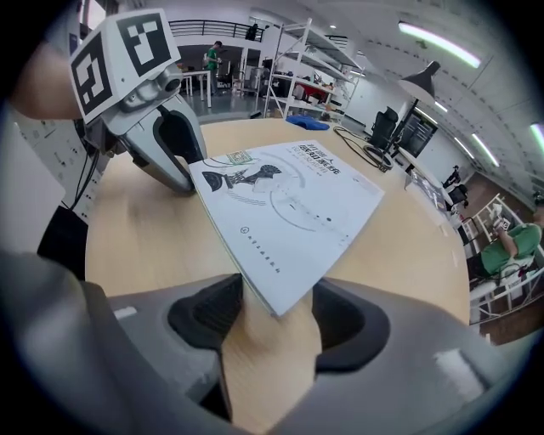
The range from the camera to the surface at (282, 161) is 8.0 inches.
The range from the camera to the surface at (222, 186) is 6.0 inches.
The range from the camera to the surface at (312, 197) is 6.5 inches.
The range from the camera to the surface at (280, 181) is 6.8 inches.
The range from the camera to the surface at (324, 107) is 85.9 inches.
